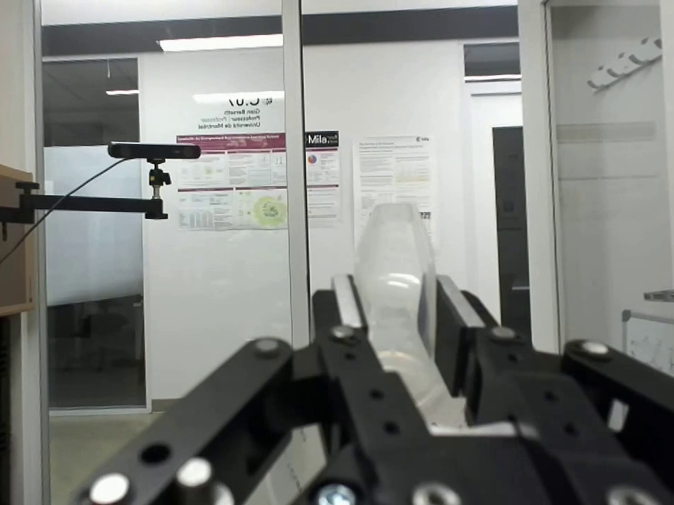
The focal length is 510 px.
> For this photo, is the point at column 102, row 389 or the point at column 392, row 235 closer to the camera?
The point at column 392, row 235.
> Compute the norm of the vector from the jug at column 396, row 273 to the point at column 570, row 146.
About 6.0 feet.
> Estimate the distance from the camera to the point at column 396, row 140.
About 9.6 feet.
> Pick the farther one: the jug at column 396, row 273 or the point at column 653, row 135.
The point at column 653, row 135.
> If I'm looking through this camera, how far away is the point at column 625, row 141?
About 5.1 feet.
> What's the z-distance of the point at column 511, row 141 from the camera?
About 9.8 feet.
